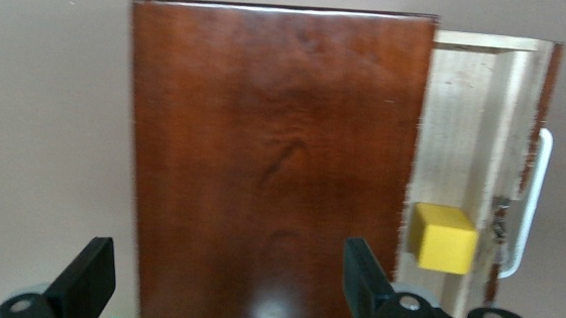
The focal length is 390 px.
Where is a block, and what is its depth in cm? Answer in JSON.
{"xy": [443, 236], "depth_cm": 37.7}
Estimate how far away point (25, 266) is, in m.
0.711
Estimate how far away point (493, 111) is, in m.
0.369
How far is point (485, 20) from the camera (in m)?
0.479
